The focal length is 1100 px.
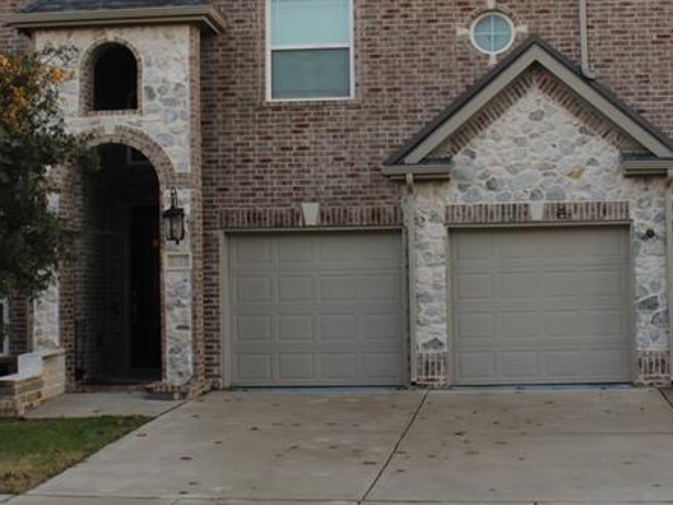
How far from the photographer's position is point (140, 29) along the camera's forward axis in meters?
14.6

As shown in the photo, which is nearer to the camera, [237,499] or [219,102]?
[237,499]

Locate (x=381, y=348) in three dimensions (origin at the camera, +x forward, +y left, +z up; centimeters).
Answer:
(1510, -62, -131)

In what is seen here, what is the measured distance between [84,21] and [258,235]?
12.2ft

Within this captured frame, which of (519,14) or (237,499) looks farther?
(519,14)

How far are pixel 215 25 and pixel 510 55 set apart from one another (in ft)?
13.4

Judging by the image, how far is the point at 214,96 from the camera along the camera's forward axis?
50.7ft

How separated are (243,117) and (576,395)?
5.91 metres

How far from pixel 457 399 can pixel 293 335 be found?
104 inches

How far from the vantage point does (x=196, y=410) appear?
1338 centimetres

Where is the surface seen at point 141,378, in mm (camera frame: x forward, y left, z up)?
(16509, 2927, -1891)

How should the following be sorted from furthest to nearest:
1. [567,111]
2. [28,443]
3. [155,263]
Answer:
[155,263] > [567,111] > [28,443]

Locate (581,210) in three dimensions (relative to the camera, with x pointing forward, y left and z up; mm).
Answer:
(14422, -3229, 559)

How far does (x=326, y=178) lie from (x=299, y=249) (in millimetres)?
1064

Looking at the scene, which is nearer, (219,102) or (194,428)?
(194,428)

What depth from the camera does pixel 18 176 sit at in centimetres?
1134

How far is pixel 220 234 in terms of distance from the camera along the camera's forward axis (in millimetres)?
15210

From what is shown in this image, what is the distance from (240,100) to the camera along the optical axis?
15406 millimetres

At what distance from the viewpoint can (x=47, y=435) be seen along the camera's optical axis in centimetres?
1162

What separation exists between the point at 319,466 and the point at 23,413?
4733 millimetres

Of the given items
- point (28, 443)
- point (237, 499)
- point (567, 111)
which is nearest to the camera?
point (237, 499)

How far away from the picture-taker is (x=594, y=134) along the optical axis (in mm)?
14401

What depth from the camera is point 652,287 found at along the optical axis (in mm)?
14374
